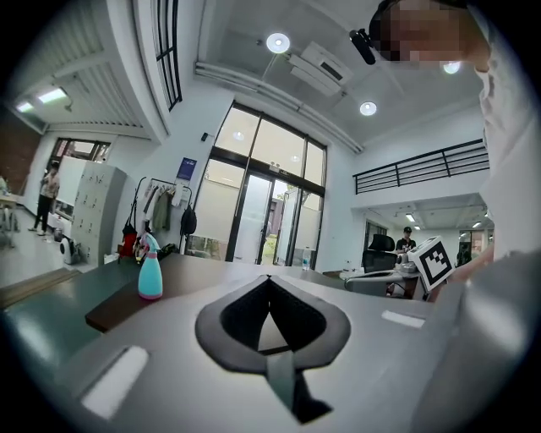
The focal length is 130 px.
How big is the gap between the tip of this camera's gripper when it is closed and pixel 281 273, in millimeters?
849

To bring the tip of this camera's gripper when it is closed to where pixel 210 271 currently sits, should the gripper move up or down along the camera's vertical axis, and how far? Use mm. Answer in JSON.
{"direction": "down", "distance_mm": 269}

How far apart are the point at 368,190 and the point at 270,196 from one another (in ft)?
11.05

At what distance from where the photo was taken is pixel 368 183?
371.7cm

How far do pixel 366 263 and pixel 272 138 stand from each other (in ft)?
11.73

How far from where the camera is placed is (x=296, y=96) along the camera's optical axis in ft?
10.43

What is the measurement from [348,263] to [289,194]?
3.10 m

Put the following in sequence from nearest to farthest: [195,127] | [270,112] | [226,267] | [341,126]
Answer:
1. [226,267]
2. [195,127]
3. [270,112]
4. [341,126]

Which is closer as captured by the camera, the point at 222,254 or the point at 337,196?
the point at 222,254

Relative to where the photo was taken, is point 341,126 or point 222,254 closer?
point 222,254

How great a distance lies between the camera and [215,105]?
7.872 feet

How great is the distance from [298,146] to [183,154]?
10.365 feet

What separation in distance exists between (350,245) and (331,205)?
5.442 feet

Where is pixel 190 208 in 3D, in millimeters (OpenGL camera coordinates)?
(-1338, 98, -1930)

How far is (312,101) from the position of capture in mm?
3334

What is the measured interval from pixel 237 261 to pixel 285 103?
14.511 ft

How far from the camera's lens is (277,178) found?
3230mm

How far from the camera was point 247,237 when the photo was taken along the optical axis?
9.475 feet

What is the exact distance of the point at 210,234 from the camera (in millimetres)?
2577

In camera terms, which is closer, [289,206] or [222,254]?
[222,254]

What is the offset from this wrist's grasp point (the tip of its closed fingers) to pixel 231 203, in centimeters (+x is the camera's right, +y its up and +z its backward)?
(-89.5, 29.9, -266.8)

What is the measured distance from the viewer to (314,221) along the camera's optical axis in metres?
3.68

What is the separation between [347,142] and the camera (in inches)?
153.77

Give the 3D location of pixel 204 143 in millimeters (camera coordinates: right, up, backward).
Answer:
(-1379, 1488, -2306)

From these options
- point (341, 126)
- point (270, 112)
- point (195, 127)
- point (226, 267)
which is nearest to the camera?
point (226, 267)

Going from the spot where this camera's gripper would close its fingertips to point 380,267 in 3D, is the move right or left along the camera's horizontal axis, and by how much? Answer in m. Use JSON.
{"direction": "right", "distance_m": 1.134}

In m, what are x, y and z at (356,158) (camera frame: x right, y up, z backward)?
(3.365, 2.206, -4.278)
